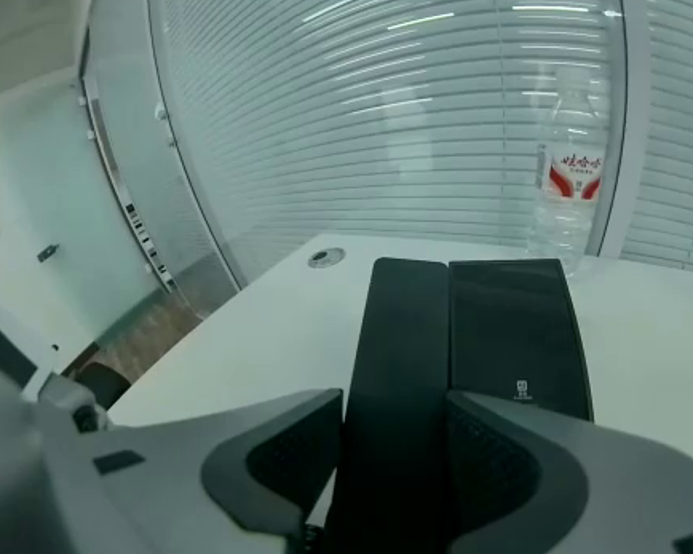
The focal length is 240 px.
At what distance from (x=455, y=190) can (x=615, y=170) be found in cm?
24.0

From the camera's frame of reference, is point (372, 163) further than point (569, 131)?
Yes

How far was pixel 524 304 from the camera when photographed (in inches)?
4.26

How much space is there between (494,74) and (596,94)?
140 mm

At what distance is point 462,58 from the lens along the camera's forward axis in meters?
0.23

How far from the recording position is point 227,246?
87.8 centimetres

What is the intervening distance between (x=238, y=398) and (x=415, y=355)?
20.1 centimetres

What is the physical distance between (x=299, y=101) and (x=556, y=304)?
51.3cm

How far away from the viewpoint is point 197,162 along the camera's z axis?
27.46 inches

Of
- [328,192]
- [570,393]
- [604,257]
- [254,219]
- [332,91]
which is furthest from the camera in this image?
[254,219]

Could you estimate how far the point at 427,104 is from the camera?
0.30m

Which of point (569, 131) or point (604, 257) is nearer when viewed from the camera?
point (569, 131)

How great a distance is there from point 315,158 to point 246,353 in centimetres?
37.8

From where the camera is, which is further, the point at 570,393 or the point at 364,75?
the point at 364,75

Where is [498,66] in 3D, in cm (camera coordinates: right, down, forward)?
(18.3, -28.3, 21.4)

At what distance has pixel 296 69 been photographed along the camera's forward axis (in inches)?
14.77

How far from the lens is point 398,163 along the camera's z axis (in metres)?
0.38

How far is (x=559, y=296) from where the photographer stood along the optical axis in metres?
0.10

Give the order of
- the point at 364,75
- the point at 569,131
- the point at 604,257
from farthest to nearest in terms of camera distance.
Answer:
the point at 364,75, the point at 604,257, the point at 569,131

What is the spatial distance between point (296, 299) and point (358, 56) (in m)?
0.39

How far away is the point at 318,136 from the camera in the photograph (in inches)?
17.02

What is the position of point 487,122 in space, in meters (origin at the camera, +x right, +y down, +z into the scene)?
(0.187, -0.221, 0.264)

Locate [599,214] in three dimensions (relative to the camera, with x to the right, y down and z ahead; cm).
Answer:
(35.6, -9.4, 22.3)
